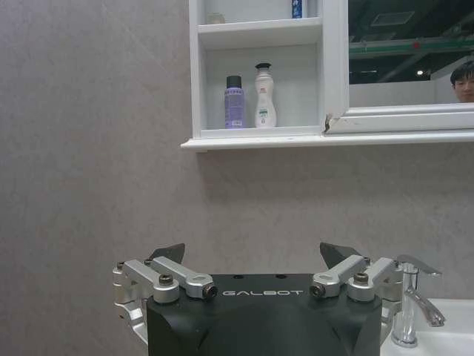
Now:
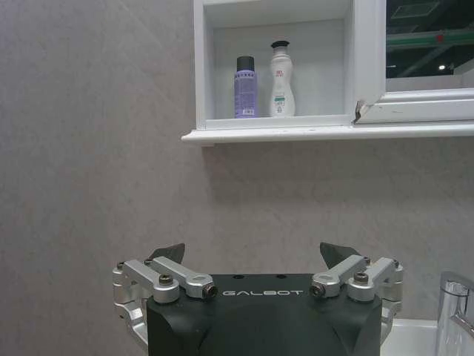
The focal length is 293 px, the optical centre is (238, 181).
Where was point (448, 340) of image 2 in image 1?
[404, 311]
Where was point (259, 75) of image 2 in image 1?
[246, 90]
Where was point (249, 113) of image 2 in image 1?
[238, 124]
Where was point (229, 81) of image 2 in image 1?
[220, 96]
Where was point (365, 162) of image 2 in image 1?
[336, 165]
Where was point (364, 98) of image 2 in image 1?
[332, 112]
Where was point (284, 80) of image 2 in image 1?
[266, 96]
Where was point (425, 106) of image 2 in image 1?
[381, 119]
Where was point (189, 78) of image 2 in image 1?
[184, 93]
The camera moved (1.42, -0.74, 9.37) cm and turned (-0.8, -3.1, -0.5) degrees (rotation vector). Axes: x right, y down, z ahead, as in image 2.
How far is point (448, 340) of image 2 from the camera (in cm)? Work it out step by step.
Match in image 1: (404, 311)
Lens distortion: small
Corrected for the turn = (404, 311) rotated by (0.8, 3.1, 0.5) degrees = (423, 312)
Shift in y = 312 - 340 = -28 px
Pixels from centre = 312 - 181 = 131 px
Depth = (focal length * move down - pixels from centre * move ahead) / shift = (293 * (-0.74) - 131 * 9.37) / (-28) = (-216.82 - 1227.47) / (-28) = -1444.29 / (-28) = 51.6 cm
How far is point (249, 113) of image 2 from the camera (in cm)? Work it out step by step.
Match in image 1: (238, 124)
Lens distortion: small
Corrected for the turn = (238, 124) rotated by (0.8, 3.1, 0.5) degrees = (254, 120)
Shift in y = 120 - 113 = 7 px, too small to triangulate
Depth by eye: about 55.3 cm
